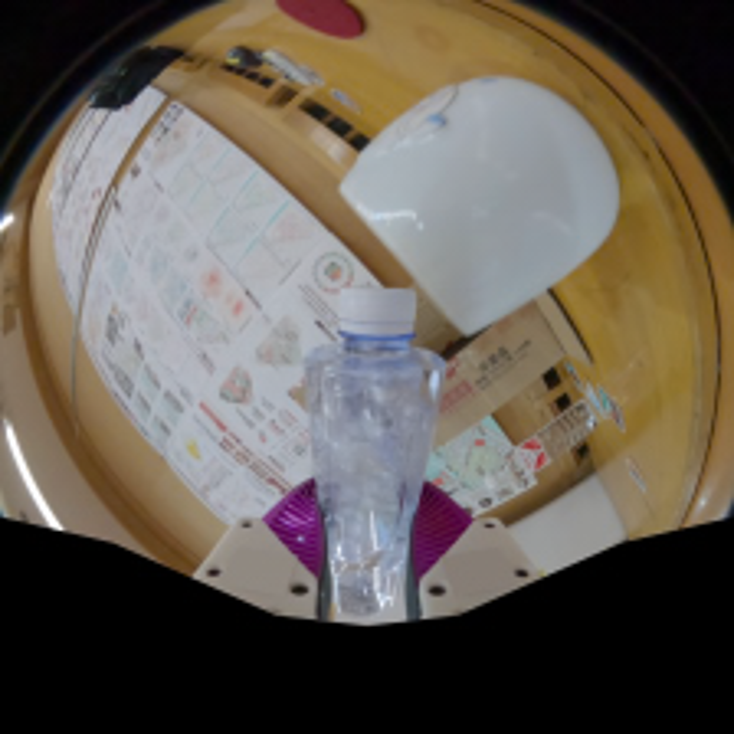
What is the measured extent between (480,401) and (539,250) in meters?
0.35

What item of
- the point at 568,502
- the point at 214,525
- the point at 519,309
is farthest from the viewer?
the point at 214,525

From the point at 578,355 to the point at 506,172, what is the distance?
1.025ft

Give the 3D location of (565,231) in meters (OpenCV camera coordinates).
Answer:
(0.070, -0.047, 0.074)

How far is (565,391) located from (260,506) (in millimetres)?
1060

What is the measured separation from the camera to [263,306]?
0.62m

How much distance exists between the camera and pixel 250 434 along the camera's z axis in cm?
79.1

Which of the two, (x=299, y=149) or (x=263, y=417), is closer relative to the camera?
(x=299, y=149)

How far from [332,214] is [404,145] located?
1.727 ft

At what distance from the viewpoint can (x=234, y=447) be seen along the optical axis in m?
0.83

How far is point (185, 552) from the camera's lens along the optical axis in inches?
57.70

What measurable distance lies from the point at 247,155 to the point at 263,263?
28.1cm

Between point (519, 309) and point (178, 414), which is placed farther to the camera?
point (178, 414)

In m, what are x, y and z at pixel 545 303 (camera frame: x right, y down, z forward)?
(0.210, -0.074, 0.285)

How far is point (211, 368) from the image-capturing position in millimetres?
723

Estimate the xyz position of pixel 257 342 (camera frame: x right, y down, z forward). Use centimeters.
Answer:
(-26.8, -5.7, 66.1)

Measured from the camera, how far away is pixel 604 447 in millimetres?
372

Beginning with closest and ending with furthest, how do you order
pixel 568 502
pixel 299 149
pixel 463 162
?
pixel 463 162, pixel 299 149, pixel 568 502

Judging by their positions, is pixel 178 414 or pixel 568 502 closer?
pixel 568 502

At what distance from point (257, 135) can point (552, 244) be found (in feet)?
2.35

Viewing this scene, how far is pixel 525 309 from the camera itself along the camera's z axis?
339 mm

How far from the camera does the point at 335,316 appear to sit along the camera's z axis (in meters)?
0.60

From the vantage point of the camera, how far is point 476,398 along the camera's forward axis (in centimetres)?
39.6
